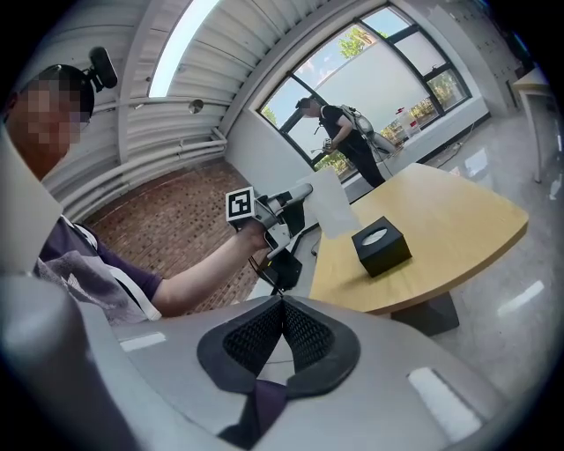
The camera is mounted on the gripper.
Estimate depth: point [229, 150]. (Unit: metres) That's 2.5 metres.
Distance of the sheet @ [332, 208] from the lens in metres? 0.3 metres or so.
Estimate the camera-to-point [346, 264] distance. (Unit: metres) I'd say 0.4 metres.
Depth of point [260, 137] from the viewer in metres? About 2.2 metres from the camera.
